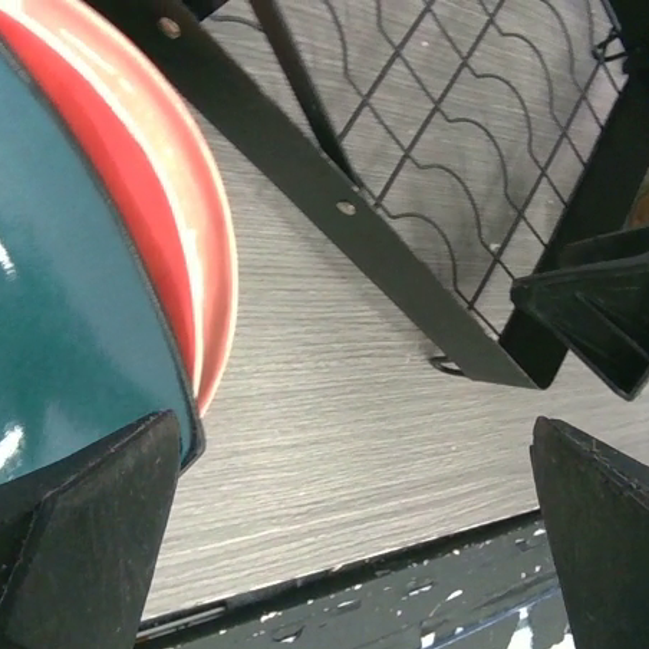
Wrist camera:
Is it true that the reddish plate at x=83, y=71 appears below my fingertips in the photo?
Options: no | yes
no

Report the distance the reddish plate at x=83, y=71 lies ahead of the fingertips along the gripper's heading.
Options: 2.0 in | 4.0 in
4.0 in

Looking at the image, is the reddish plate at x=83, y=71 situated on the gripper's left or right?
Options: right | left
left

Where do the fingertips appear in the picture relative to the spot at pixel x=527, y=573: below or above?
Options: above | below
above

